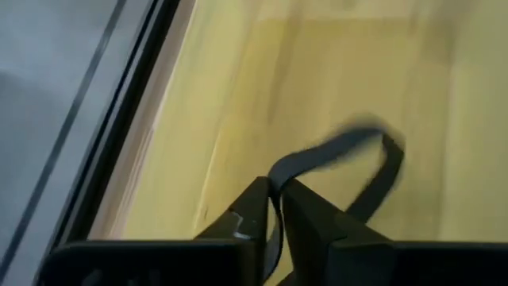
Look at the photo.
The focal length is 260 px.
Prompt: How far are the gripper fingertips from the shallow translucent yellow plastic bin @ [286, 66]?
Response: 140 mm

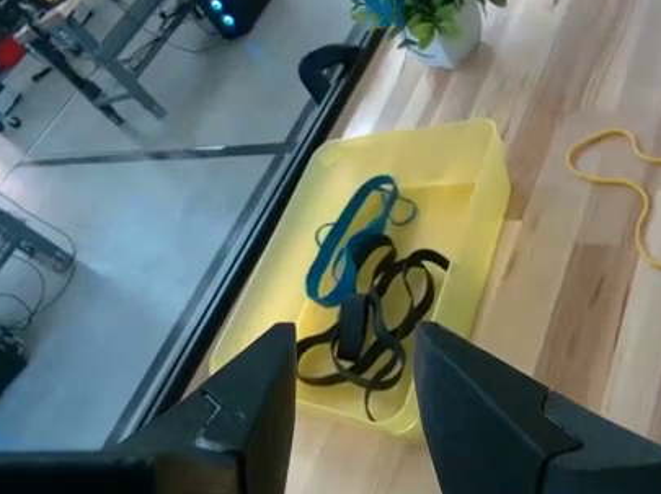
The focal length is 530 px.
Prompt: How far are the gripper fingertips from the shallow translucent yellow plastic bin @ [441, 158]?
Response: 395 mm

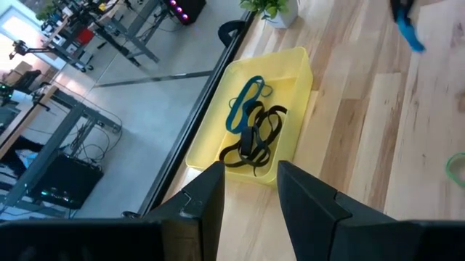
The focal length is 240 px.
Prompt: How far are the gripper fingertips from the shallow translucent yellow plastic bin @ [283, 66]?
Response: 410 mm

